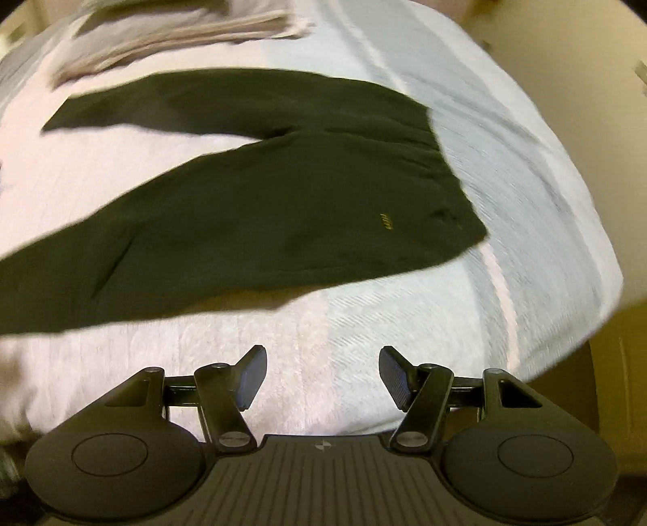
nearest pick (point [119, 220], point [254, 99]) ... point [119, 220]
point [227, 242]/point [187, 126] farther from lens ... point [187, 126]
point [312, 194] depth (from camera) (centimetres) ... 38.9
dist point [312, 194] to point [119, 220] (centimetres) ... 27.5
